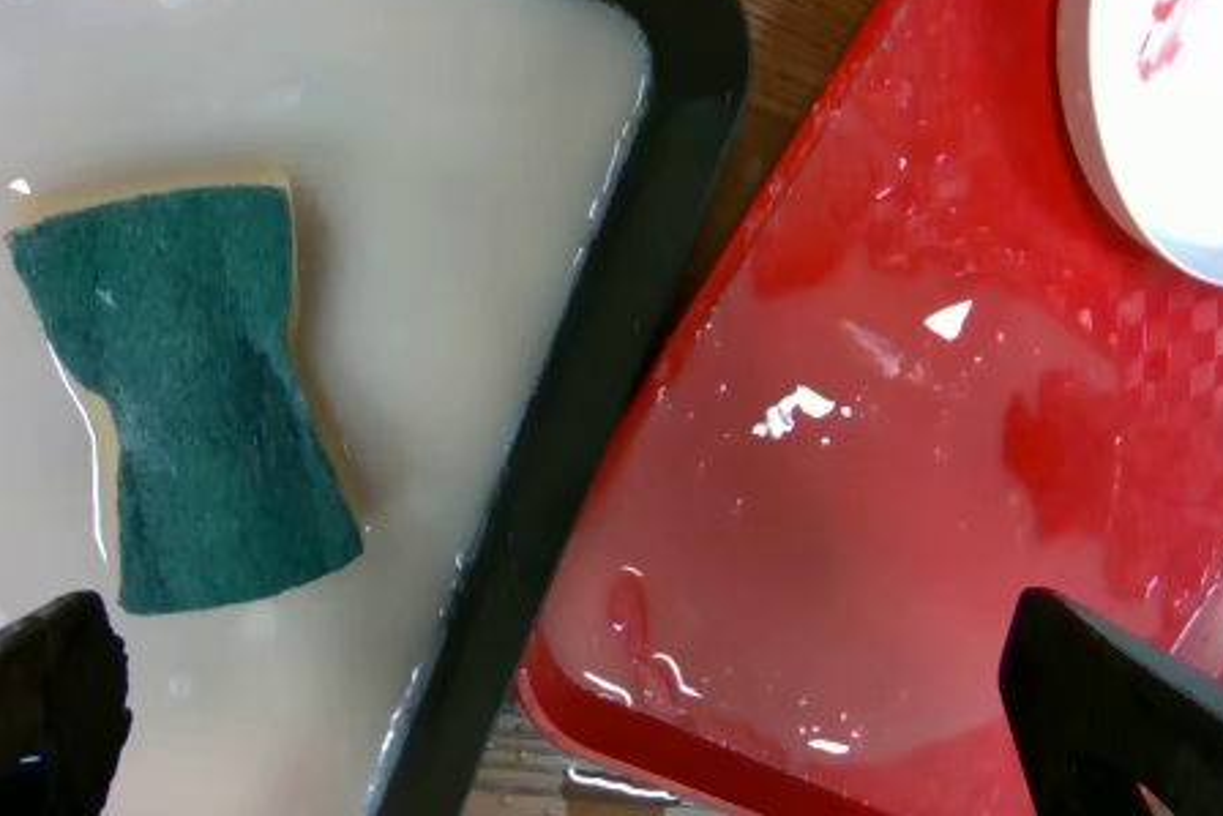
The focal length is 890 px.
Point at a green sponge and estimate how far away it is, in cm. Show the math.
Position in the image: (159, 268)
Edges: (142, 191), (227, 600)
Apparent span = sqrt((227 - 142)**2 + (600 - 191)**2) = 418 px
Real span ~ 8.8 cm
Depth = focal length * real span / apparent span = 890 * 8.8 / 418 = 18.7 cm
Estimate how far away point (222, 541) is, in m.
0.190
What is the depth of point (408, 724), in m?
0.236
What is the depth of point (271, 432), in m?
0.191
